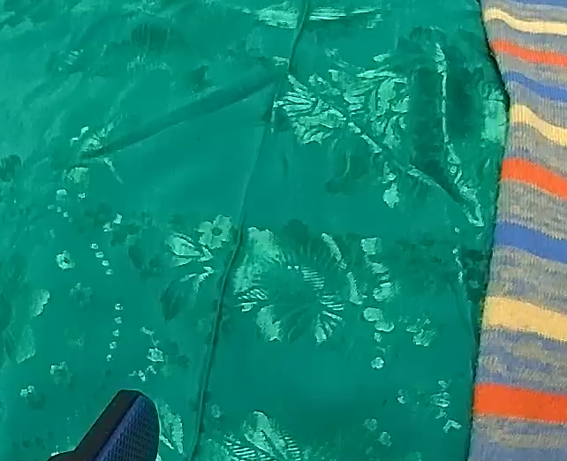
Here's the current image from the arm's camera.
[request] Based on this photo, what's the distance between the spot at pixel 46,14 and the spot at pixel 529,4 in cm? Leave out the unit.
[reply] 28.0
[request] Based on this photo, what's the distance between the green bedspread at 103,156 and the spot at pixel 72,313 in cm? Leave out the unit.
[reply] 7.0
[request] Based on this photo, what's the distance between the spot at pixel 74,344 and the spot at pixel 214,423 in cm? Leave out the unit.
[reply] 5.7
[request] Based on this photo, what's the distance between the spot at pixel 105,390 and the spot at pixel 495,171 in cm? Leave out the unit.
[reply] 15.8
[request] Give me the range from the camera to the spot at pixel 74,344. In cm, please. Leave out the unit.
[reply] 17.5
